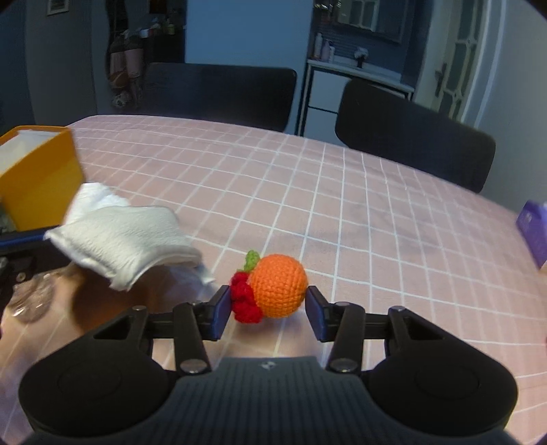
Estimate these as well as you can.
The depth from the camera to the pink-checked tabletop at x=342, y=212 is 0.325 m.
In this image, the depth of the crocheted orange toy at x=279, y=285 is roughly 0.138 m.
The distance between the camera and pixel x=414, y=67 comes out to 1.363 m.
